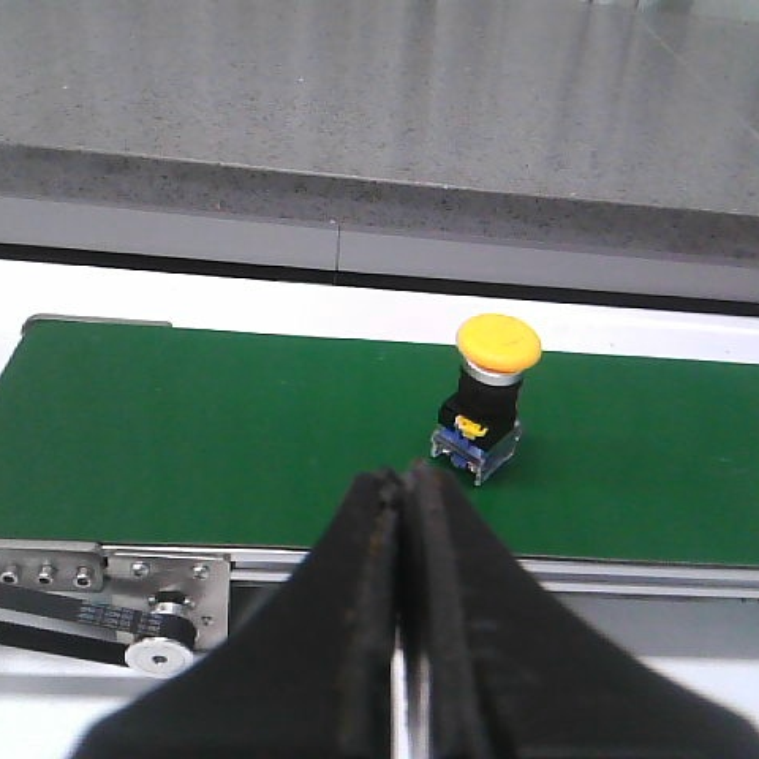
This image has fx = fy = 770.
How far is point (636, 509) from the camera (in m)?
0.367
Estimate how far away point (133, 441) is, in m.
0.367
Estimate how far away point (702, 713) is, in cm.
6.0
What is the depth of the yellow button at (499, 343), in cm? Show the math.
Real size: about 3.6 cm
Edge pixels: (457, 343), (539, 343)
Apparent size = 539 - 457 = 82 px
Distance from the camera = focal length * real size / apparent size = 770 * 3.6 / 82 = 33.8 cm
